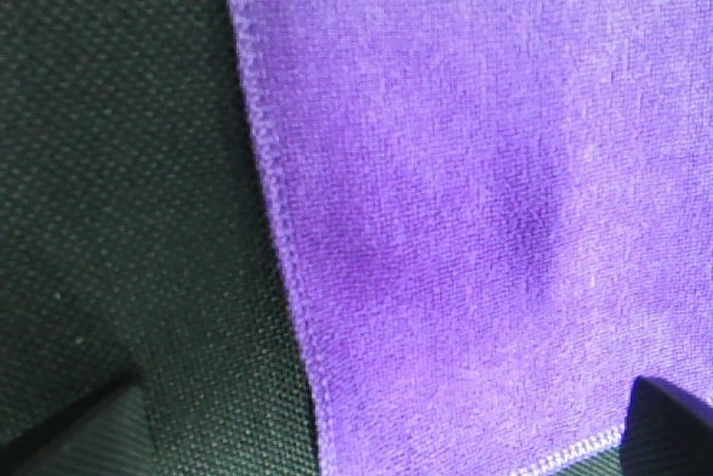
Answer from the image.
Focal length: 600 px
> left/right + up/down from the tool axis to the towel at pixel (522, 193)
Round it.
Needs 3 centimeters to the right and 4 centimeters up to point at the towel at pixel (522, 193).
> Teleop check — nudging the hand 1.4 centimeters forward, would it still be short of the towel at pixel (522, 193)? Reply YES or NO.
YES
